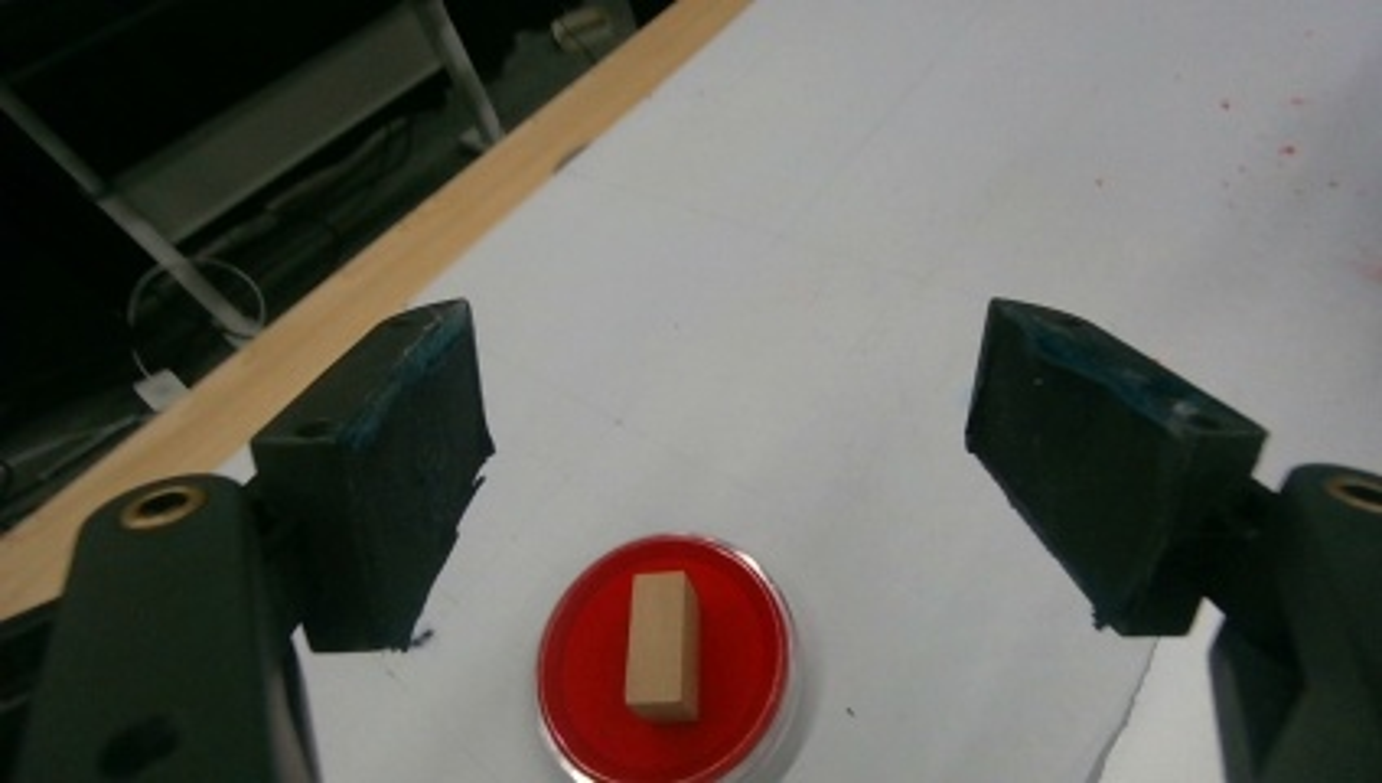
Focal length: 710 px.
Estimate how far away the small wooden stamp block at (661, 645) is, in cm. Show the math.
True size ≈ 3.8 cm
Edges: (661, 572), (661, 719)
Size in pixels = 719 - 572 = 147 px
Distance = focal length * true size / size in pixels = 710 * 3.8 / 147 = 18.4 cm
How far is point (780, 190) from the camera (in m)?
0.353
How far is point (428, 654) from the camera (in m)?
0.241
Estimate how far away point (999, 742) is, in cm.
18.8
